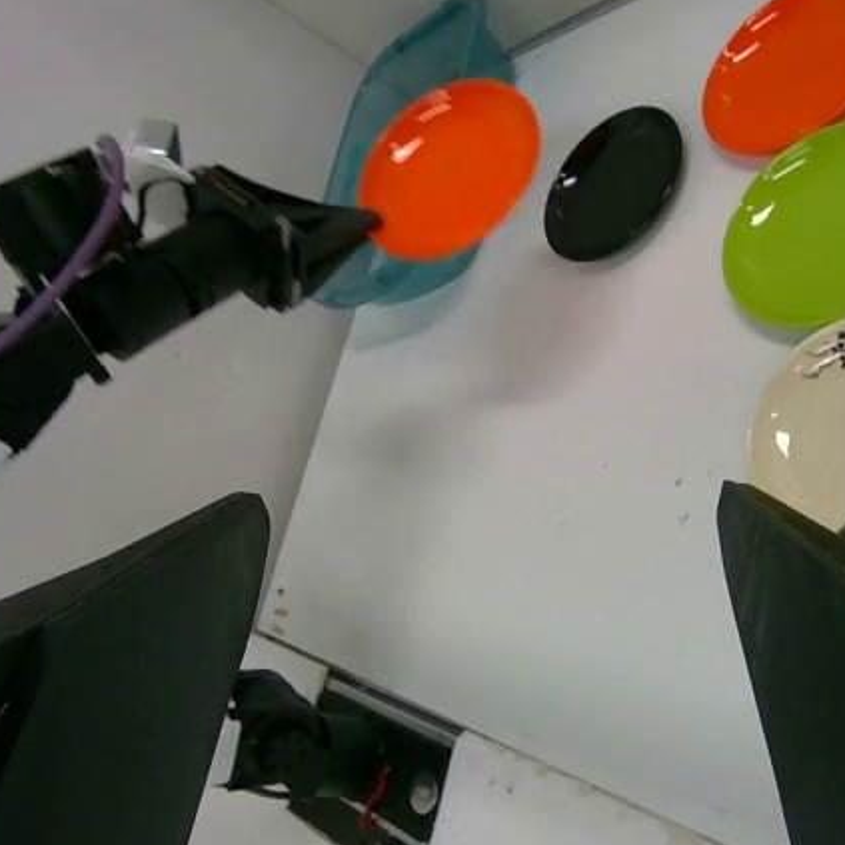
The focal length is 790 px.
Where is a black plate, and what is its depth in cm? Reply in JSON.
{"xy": [620, 176], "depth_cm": 69.0}
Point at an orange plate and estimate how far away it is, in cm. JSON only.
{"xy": [802, 58], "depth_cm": 58.8}
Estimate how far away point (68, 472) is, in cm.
78.9
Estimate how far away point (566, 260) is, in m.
0.712
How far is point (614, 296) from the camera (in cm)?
65.3
